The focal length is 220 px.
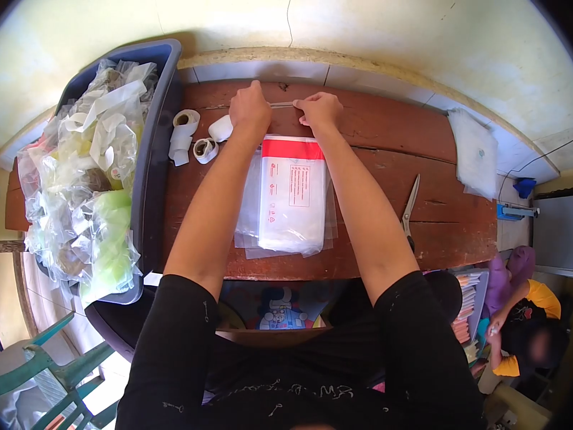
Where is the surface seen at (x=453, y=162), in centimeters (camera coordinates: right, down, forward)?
(44.9, -14.3, 45.2)

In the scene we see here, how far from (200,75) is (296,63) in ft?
0.728

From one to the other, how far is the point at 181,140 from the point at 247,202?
18.4cm

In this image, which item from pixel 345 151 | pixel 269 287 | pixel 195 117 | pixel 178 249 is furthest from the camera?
pixel 269 287

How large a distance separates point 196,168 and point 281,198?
18.4 cm

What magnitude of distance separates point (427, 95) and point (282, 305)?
78.0cm

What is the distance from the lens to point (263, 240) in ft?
1.315

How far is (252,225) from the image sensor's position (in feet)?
1.333

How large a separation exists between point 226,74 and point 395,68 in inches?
16.16

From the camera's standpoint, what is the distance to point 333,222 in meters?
0.420

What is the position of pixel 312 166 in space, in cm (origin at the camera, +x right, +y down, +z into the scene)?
(4.9, -9.2, 41.1)

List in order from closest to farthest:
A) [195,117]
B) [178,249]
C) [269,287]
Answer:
1. [178,249]
2. [195,117]
3. [269,287]

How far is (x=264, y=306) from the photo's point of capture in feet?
2.262

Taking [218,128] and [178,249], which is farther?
[218,128]

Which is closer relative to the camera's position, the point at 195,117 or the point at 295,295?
the point at 195,117

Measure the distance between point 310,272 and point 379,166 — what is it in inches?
10.45

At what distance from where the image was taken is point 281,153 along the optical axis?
0.411m

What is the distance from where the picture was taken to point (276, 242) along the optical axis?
0.398 metres

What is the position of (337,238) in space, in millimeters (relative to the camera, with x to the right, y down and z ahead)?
(100, 46, 426)

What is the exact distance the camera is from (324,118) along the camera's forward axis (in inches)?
13.83

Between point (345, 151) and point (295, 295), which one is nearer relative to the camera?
point (345, 151)

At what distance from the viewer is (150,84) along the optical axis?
32.8 cm

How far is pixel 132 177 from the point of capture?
26.3 centimetres
